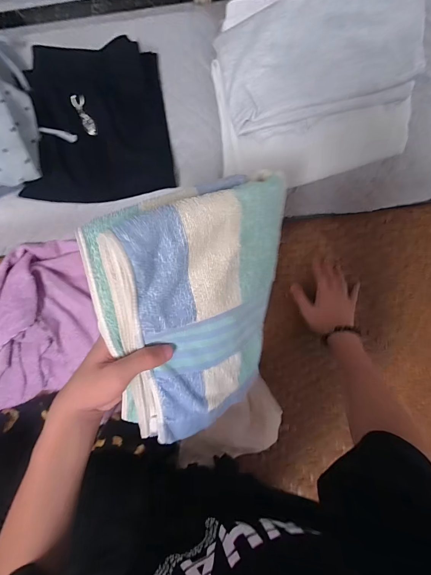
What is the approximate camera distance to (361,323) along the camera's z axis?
2.106ft

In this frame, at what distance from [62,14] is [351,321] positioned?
150.8cm

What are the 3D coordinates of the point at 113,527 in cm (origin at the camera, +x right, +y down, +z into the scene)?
(-16.4, 38.6, 44.5)

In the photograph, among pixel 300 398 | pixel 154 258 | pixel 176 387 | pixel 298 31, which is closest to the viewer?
pixel 154 258

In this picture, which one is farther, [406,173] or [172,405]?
[406,173]

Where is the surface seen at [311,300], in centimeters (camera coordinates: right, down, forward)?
(17.8, 2.9, 59.8)

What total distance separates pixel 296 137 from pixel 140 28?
0.326 meters

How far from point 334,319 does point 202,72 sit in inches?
18.58

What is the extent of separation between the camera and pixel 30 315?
1.714 feet

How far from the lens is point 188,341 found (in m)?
0.281

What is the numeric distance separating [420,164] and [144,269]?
1.667ft

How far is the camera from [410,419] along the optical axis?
0.615m

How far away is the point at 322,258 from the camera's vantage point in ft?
2.087

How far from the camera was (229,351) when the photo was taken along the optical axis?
30.7 centimetres

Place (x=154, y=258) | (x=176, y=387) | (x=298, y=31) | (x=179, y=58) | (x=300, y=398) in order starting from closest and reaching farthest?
(x=154, y=258) → (x=176, y=387) → (x=298, y=31) → (x=179, y=58) → (x=300, y=398)

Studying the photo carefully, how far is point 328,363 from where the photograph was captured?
615 mm

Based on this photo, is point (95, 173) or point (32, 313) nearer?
point (95, 173)

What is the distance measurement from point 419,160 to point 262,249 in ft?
1.265

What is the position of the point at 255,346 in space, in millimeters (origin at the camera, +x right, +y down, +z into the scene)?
(44, 70, 352)

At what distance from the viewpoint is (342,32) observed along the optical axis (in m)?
0.436

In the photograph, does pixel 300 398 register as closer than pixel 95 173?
No

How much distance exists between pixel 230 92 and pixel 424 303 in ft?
1.758

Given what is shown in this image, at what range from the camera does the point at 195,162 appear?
483 mm
